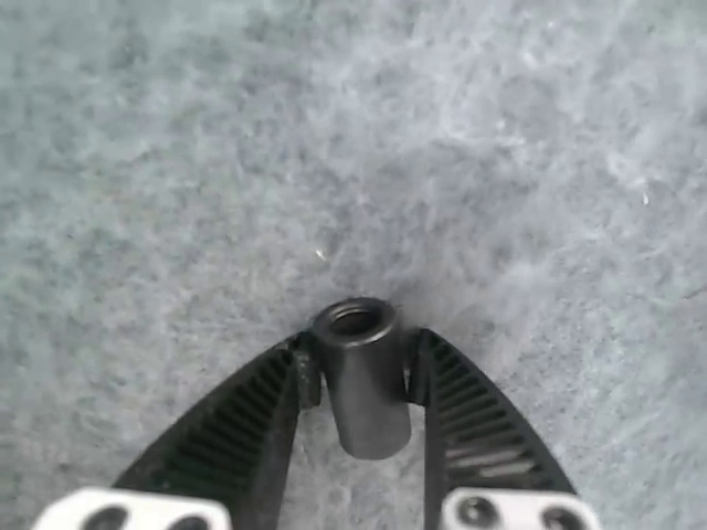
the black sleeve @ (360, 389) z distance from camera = 0.109 m
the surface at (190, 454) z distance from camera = 0.085 m
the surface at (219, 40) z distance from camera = 0.090 m
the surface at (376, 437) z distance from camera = 0.116 m
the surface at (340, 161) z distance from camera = 0.102 m
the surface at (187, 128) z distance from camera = 0.094 m
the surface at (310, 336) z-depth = 0.112 m
